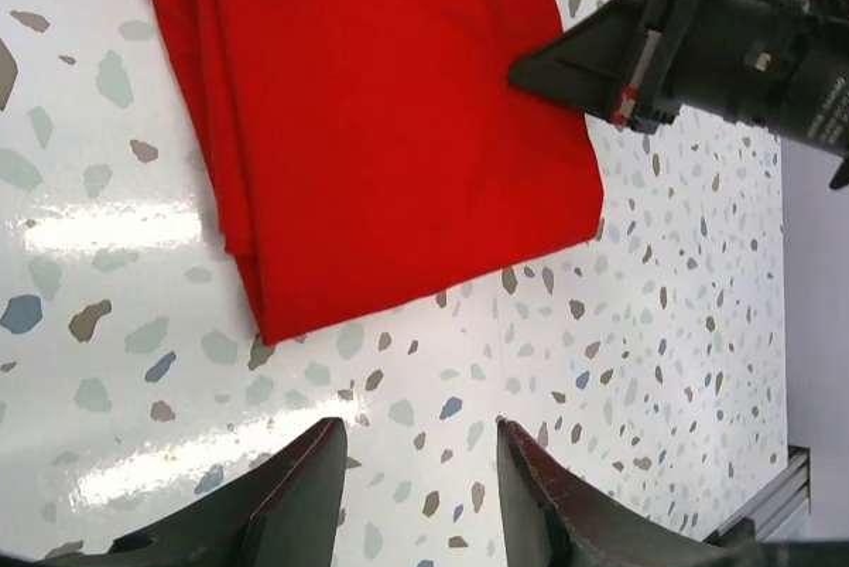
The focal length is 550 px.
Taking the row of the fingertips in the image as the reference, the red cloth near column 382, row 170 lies above it.
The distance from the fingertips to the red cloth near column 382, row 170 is 184 mm.
